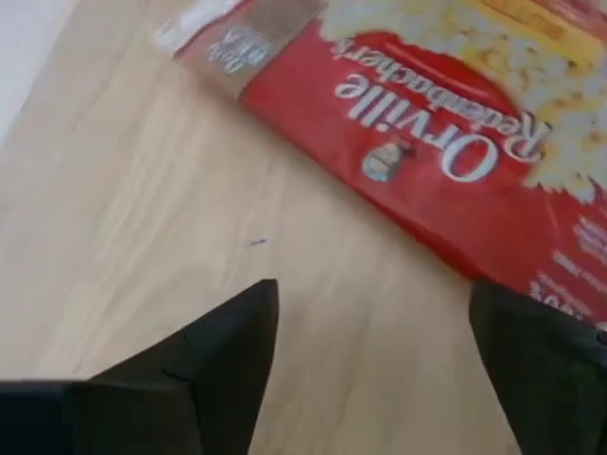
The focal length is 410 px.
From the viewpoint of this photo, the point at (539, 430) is 0.07 m away.
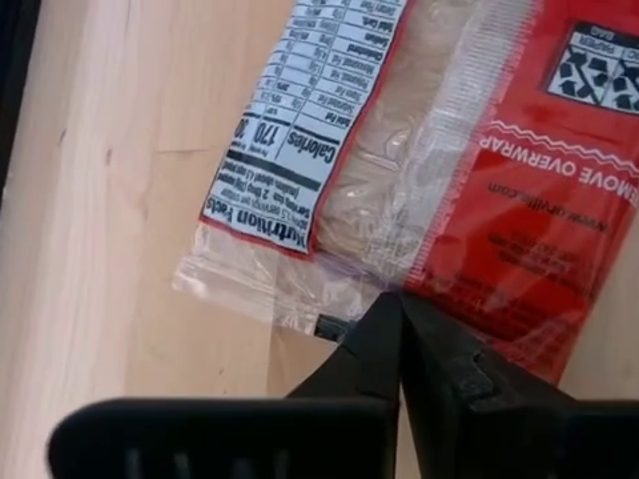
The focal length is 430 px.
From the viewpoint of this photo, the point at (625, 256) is 0.08 m away.
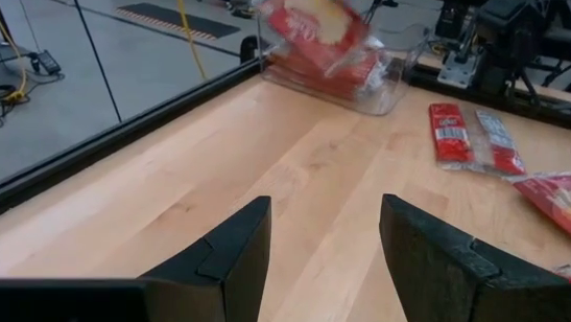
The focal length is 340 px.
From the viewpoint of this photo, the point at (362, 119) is 0.48 m away.
